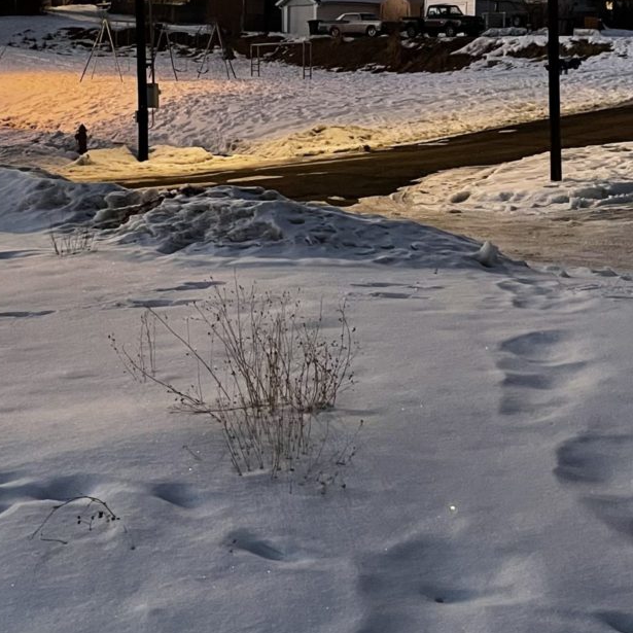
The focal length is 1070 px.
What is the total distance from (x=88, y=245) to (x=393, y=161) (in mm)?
12247

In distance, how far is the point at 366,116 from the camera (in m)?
30.8

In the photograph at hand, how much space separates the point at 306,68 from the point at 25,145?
1884 cm

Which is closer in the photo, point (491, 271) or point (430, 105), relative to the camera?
point (491, 271)

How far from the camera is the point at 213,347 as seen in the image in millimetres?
6609

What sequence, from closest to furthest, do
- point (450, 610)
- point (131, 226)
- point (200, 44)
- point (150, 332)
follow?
1. point (450, 610)
2. point (150, 332)
3. point (131, 226)
4. point (200, 44)

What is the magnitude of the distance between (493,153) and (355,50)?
25.8 meters

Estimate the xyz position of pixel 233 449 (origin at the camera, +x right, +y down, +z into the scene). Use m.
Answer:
(-0.37, 0.59, 4.81)

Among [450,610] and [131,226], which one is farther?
[131,226]

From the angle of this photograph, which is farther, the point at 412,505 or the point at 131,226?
the point at 131,226

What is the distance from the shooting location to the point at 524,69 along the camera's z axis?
37468mm

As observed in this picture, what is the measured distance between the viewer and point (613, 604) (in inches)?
140

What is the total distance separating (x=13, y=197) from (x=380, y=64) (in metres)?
32.5

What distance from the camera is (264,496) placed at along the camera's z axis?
438cm

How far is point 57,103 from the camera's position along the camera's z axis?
3658 cm

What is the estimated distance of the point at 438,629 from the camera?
3.40 meters

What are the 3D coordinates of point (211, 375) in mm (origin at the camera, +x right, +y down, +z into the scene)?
(-574, 319, 5919)

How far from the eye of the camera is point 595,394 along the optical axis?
5.61m

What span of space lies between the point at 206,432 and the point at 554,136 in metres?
12.8

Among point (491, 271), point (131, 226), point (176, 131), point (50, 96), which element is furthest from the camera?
point (50, 96)

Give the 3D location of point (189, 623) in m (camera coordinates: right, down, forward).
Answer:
(-0.39, 0.95, 3.43)

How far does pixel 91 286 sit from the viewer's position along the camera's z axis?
8643mm

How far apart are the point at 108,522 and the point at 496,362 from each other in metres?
2.83
